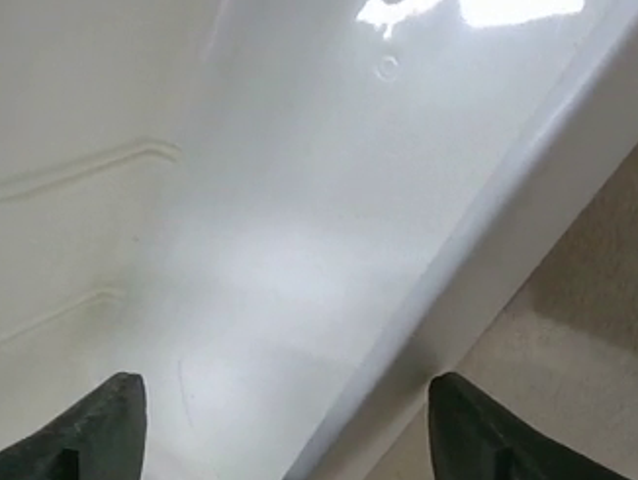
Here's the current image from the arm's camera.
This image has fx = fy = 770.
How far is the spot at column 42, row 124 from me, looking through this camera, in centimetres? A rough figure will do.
17 cm from the camera.
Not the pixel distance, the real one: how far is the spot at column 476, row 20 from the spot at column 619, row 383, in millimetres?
Roughly 79 mm.
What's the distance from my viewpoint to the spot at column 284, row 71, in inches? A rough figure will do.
The spot at column 284, row 71 sits about 7 in away.
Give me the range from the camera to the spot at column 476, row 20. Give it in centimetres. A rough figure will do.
Maybe 16 cm.
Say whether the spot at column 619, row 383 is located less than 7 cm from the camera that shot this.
no
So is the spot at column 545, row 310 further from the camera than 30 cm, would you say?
no
